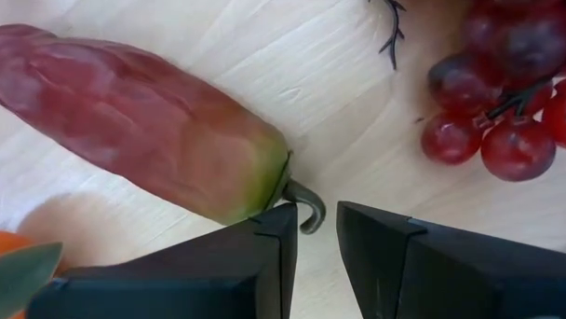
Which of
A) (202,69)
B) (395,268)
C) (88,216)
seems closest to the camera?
(395,268)

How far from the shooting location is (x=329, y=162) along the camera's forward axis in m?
0.12

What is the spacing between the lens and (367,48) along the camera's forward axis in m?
0.11

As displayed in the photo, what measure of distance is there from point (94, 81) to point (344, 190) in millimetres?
99

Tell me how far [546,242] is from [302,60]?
118 millimetres

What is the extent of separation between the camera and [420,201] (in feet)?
0.39

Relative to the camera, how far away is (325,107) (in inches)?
4.62

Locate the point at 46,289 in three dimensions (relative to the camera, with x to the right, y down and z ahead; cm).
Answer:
(-2.9, 1.6, 3.6)

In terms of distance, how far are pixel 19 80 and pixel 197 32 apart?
2.50 inches

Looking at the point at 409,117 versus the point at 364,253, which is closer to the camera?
the point at 364,253

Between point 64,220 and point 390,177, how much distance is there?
0.15 metres

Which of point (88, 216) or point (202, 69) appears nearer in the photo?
point (202, 69)

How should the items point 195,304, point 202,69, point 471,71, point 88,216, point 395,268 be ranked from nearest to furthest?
point 195,304, point 395,268, point 471,71, point 202,69, point 88,216

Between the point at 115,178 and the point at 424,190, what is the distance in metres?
0.14

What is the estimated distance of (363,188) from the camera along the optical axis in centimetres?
12.1

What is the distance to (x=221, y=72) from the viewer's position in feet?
0.40

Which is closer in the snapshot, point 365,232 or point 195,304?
point 195,304

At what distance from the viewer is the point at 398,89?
11.2 centimetres

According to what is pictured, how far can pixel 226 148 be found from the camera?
0.10 meters

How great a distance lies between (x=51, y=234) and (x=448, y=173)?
0.19 metres

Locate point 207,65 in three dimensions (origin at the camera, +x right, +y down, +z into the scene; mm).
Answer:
(-30, -38, 122)

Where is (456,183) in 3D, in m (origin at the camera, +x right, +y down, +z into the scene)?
(0.067, 0.009, 0.115)

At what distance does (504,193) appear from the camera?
11.3cm
